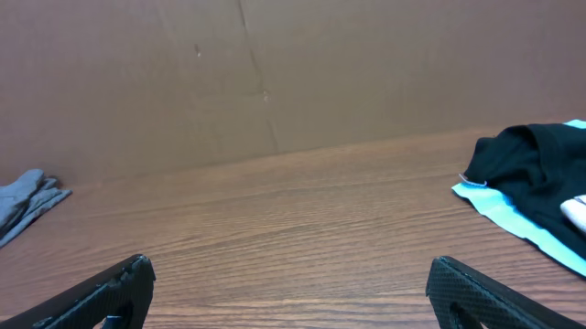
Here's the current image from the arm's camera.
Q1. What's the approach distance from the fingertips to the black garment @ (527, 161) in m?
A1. 0.254

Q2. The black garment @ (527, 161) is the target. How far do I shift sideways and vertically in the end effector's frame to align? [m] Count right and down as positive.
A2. +0.285, +0.074

